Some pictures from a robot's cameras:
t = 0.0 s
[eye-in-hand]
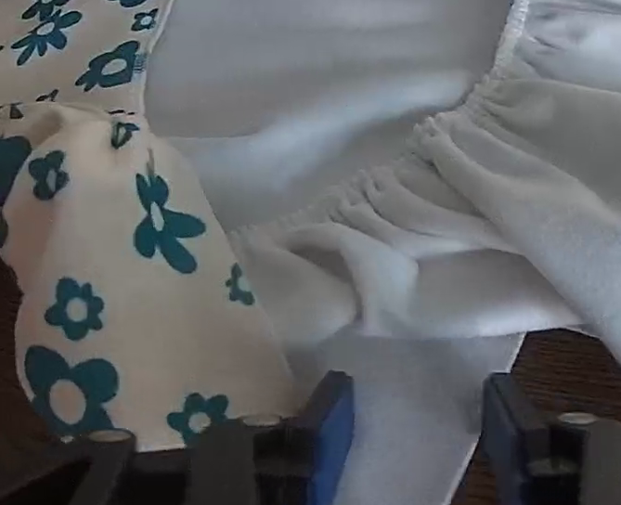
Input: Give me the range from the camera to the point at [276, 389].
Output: The z-distance from the camera to the point at [276, 389] is 15.2 cm.
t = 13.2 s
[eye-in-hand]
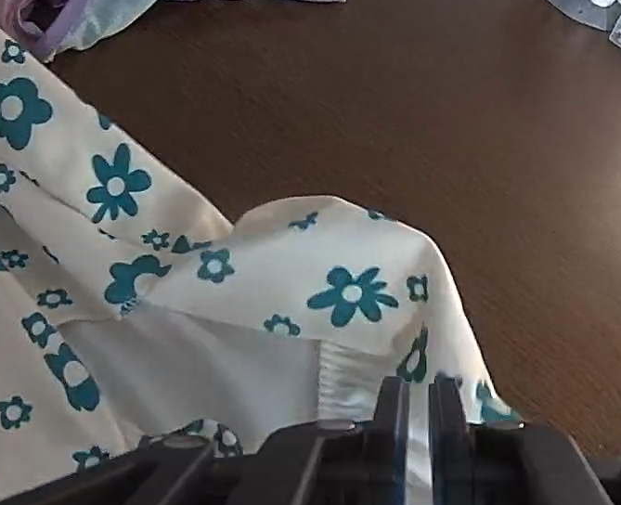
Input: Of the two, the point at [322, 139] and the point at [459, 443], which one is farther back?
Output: Ranking the point at [322, 139] and the point at [459, 443] by depth, the farther comes out as the point at [322, 139].
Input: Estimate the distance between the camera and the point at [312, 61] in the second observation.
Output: Measured from the camera, the point at [312, 61] in the second observation is 41.0 cm away.
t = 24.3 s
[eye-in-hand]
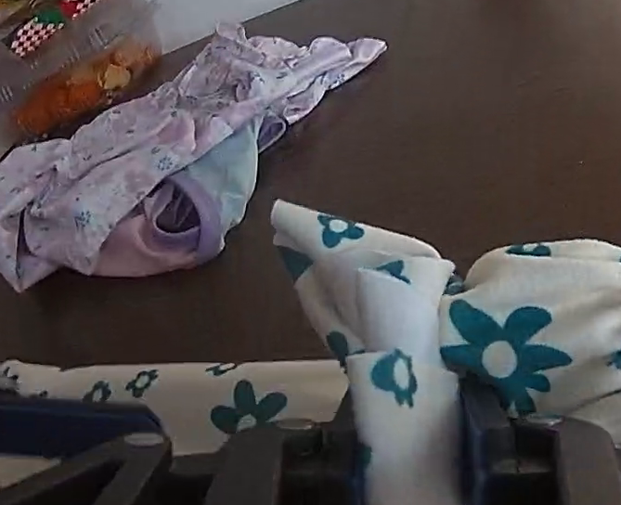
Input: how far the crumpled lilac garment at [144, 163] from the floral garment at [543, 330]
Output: The distance separating the crumpled lilac garment at [144, 163] and the floral garment at [543, 330] is roughly 32.6 cm.
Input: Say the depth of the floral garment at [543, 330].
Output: The estimated depth of the floral garment at [543, 330] from the camera is 11.7 cm.
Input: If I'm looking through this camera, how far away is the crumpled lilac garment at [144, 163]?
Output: The crumpled lilac garment at [144, 163] sits 40.3 cm from the camera.
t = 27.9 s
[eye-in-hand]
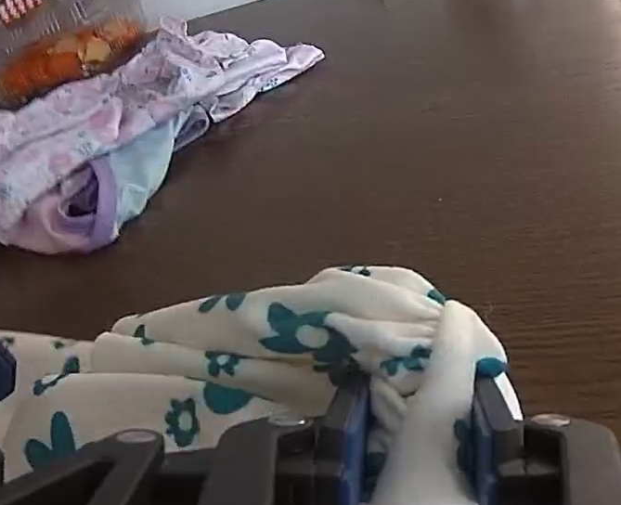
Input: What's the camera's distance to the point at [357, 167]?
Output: The depth of the point at [357, 167] is 33.9 cm.
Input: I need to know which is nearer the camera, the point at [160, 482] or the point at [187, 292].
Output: Comparing the point at [160, 482] with the point at [187, 292], the nearer to the camera is the point at [160, 482].
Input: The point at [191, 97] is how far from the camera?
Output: The distance from the camera to the point at [191, 97] comes out to 43.0 cm.
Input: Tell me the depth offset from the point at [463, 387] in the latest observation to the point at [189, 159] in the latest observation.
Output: The depth gap between the point at [463, 387] in the latest observation and the farther point at [189, 159] in the latest observation is 30.1 cm.
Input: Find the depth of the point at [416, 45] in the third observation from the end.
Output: The depth at the point at [416, 45] in the third observation from the end is 44.2 cm.
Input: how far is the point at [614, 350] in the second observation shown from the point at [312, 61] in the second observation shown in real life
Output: The vector from the point at [312, 61] in the second observation shown to the point at [614, 350] in the second observation shown has a length of 24.1 cm.
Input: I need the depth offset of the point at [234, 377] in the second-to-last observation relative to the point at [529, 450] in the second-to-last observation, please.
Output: Subtracting the depth of the point at [529, 450] in the second-to-last observation from that of the point at [234, 377] in the second-to-last observation gives 14.2 cm.
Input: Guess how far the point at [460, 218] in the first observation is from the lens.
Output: As far as I can tell, the point at [460, 218] in the first observation is 17.5 cm from the camera.
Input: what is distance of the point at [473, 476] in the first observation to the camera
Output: The depth of the point at [473, 476] in the first observation is 14.9 cm.
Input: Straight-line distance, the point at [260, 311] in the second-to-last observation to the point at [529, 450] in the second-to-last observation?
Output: Between the point at [260, 311] in the second-to-last observation and the point at [529, 450] in the second-to-last observation, the distance is 21.4 cm.
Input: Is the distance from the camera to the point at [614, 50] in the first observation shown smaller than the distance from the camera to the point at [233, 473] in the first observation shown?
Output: no
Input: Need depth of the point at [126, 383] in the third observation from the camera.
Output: The distance between the lens and the point at [126, 383] in the third observation is 25.7 cm.
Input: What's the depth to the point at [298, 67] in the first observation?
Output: The point at [298, 67] in the first observation sits 24.5 cm from the camera.
